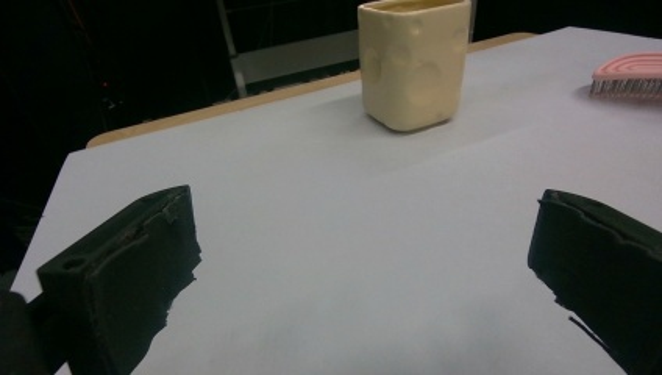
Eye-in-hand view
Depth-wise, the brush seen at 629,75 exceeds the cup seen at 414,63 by 5 centimetres.
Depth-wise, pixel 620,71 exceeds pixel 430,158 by 5 centimetres.
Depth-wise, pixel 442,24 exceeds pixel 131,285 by 22 centimetres.
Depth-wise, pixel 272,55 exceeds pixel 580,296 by 163 centimetres.
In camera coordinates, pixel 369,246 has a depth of 22 centimetres.
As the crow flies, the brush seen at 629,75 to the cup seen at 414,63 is 24 centimetres.
